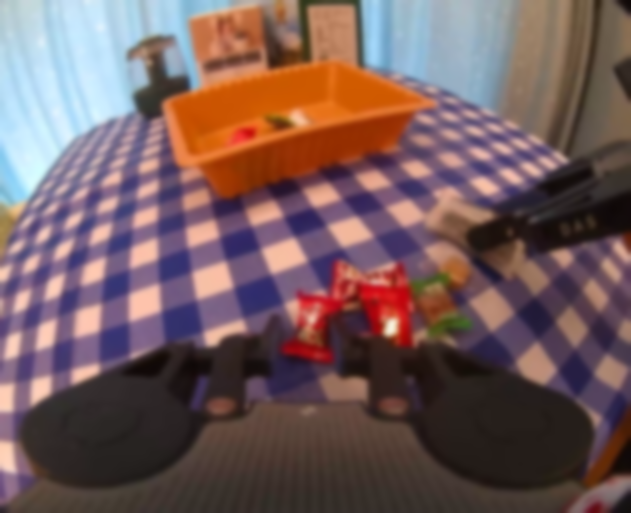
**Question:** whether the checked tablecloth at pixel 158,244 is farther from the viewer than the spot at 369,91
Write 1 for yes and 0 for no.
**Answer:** 0

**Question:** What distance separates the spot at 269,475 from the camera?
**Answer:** Around 4.0 cm

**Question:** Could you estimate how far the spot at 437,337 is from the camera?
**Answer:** Around 16.4 cm

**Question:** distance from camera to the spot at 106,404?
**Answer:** Around 5.1 cm

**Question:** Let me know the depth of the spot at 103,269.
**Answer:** Around 22.0 cm

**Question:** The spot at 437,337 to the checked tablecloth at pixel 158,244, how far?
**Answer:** Around 23.2 cm

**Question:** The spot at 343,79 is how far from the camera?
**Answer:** Around 38.7 cm

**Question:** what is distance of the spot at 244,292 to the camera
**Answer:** Around 19.9 cm

